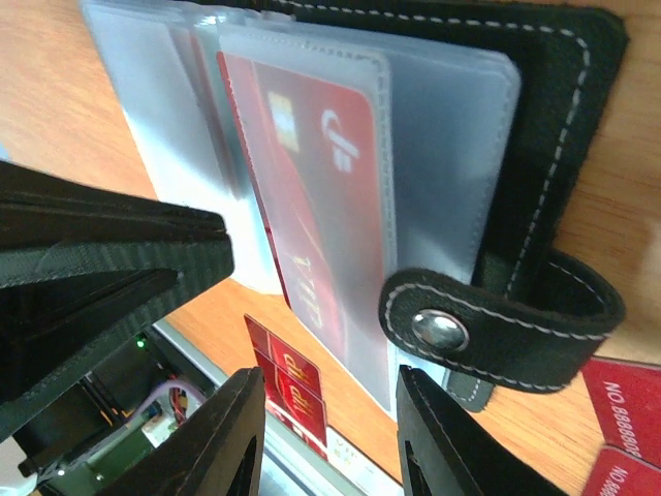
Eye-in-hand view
**Question:** Who's closer to the camera, the spot at pixel (x=64, y=361) or the spot at pixel (x=588, y=266)?
**Answer:** the spot at pixel (x=588, y=266)

**Question:** Compute the depth of the spot at pixel (x=449, y=132) in camera coordinates. Measure in centimeters.
**Answer:** 6.6 cm

**Question:** Tell me the distance between the camera and the spot at pixel (x=168, y=383). Measure in centimeters.
**Answer:** 42.2 cm

**Question:** How much extra distance from the camera does the spot at pixel (x=235, y=102) have compared with the spot at pixel (x=475, y=78)? Measure in centimeters.
**Answer:** 3.6 cm

